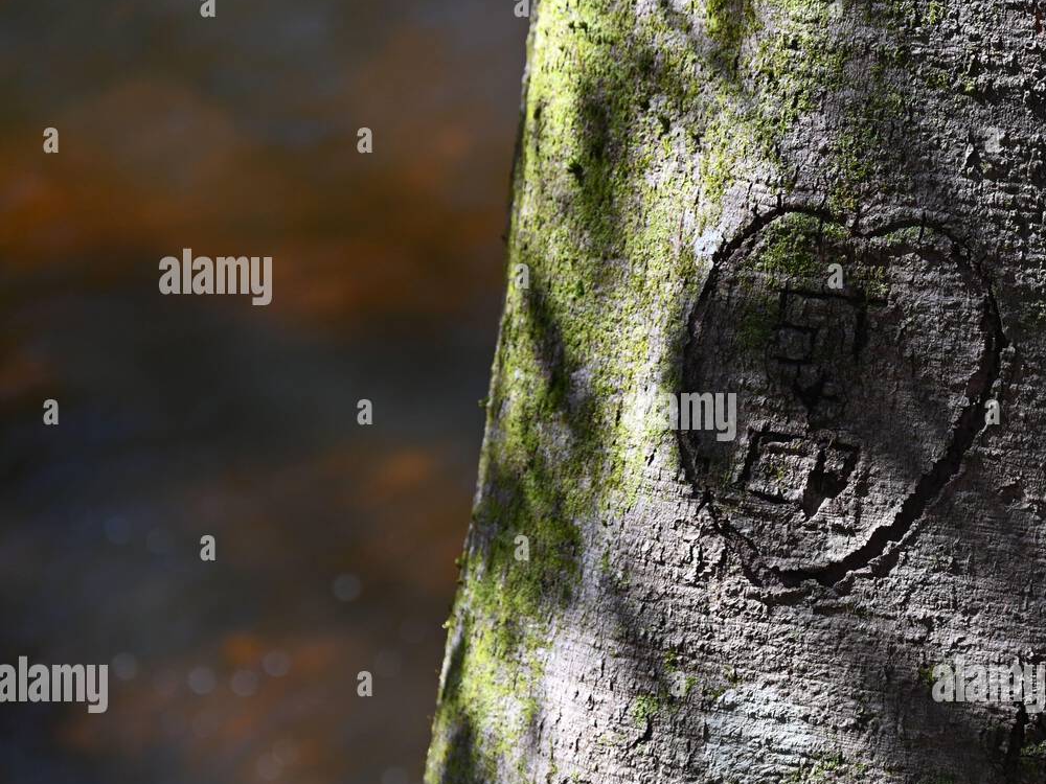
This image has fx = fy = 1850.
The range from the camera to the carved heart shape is 80 cm.
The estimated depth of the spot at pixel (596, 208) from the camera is 86 cm.
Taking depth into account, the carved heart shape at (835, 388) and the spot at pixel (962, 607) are 11 cm apart.
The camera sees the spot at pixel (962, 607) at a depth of 79 cm.
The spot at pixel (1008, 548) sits 79 cm from the camera.
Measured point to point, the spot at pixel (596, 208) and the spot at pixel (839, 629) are 23 cm apart.
